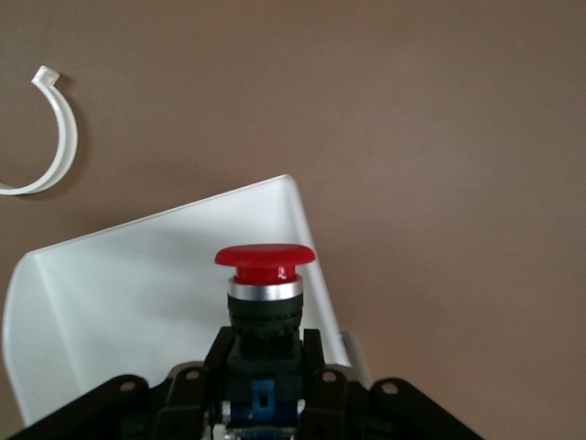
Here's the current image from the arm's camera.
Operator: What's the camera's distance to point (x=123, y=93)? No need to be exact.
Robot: 46 centimeters.
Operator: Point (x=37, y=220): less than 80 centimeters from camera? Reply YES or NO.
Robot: YES.
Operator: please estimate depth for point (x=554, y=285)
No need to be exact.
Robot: 46 centimeters.
